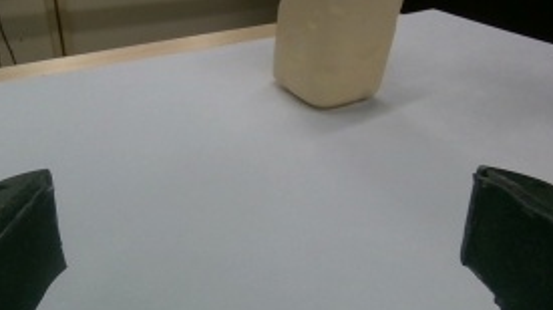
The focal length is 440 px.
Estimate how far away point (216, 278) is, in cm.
22.5
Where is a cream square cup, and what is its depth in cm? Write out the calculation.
Position in the image: (338, 35)
Edges: (276, 28), (390, 43)
Apparent size = sqrt((390 - 276)**2 + (43 - 28)**2) = 115 px
Physical size ~ 9.6 cm
Depth = focal length * physical size / apparent size = 440 * 9.6 / 115 = 36.7 cm
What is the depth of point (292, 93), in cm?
40.6
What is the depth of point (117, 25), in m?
1.589
